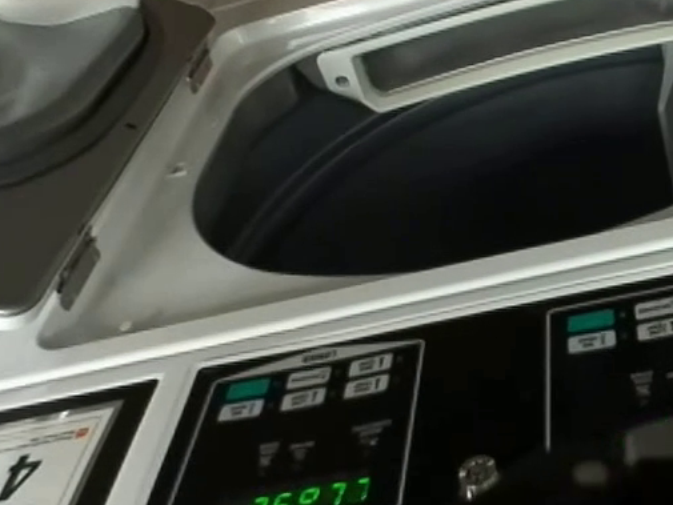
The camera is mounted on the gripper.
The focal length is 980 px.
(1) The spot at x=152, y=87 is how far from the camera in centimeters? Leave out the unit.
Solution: 88
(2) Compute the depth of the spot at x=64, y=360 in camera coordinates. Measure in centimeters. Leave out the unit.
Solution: 63
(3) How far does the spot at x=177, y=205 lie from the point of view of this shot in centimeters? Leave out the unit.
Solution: 80
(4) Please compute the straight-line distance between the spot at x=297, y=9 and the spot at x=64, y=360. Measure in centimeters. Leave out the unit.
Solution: 50
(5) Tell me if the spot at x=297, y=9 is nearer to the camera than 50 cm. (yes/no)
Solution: no
